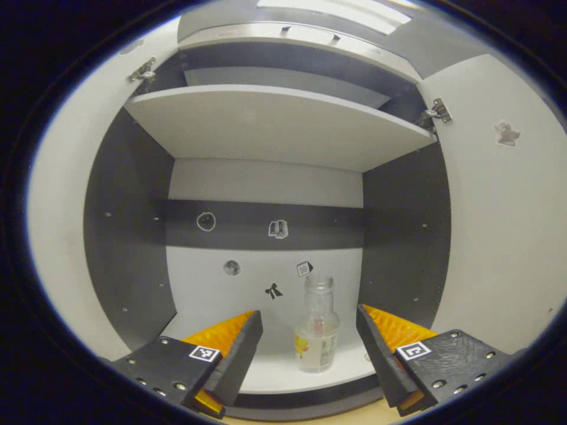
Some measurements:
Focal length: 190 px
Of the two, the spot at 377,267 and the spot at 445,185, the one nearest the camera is the spot at 445,185.
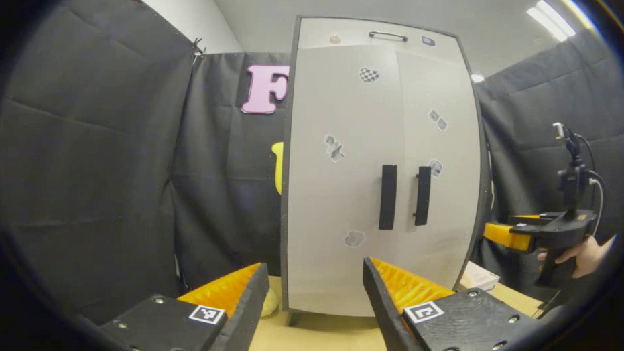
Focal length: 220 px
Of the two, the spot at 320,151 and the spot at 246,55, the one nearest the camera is the spot at 320,151.
